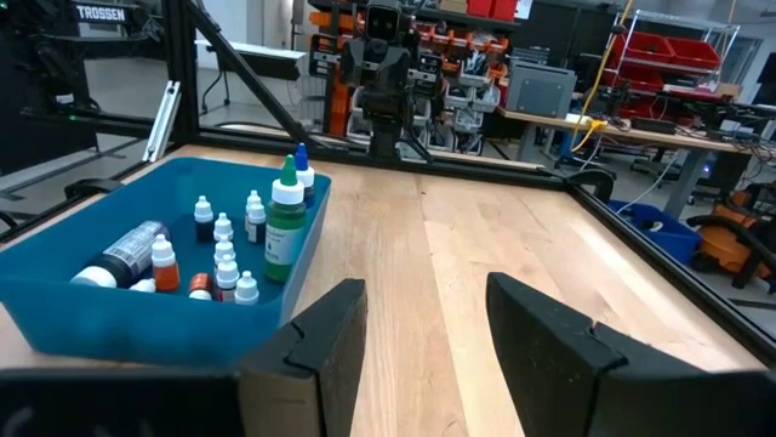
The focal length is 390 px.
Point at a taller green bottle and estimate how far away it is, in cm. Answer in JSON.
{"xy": [286, 210], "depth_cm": 34.3}
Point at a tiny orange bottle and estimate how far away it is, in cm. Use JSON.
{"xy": [163, 255], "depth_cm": 31.3}
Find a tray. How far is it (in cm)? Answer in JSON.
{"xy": [79, 321], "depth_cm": 23.2}
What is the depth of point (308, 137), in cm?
71.7
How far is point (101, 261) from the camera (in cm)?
28.0
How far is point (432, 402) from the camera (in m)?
0.270
